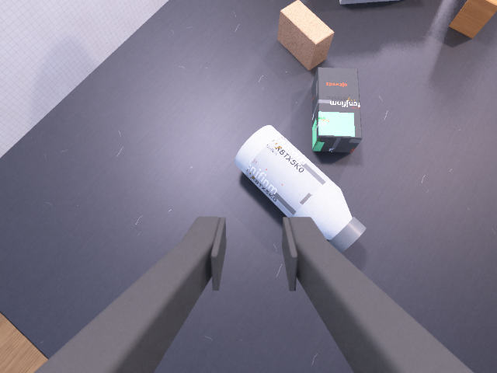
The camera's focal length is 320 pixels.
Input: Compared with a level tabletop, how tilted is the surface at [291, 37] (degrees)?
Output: 90 deg
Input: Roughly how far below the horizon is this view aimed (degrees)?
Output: 72 deg
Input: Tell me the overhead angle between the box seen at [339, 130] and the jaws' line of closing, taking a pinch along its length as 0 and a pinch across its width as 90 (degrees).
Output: 87 deg
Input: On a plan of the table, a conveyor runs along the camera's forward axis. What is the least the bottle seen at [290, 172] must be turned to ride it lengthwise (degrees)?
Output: 42 deg
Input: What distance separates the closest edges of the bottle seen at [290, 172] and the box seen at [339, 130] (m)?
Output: 0.022 metres
